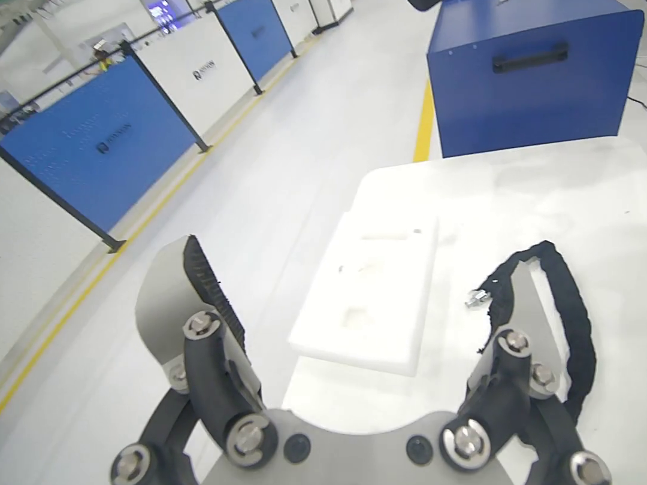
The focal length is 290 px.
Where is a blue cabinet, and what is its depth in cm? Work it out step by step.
Pixel: (532, 64)
Endpoints: (429, 72), (637, 44)
Size in the image = √((637 − 429)² + (72 − 44)²) = 210 px
Physical size ≈ 40.3 cm
Distance = focal length × physical size / size in the image = 290 × 40.3 / 210 = 55.7 cm
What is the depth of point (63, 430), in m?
1.237
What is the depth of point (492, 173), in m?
0.617
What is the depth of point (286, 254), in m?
1.586
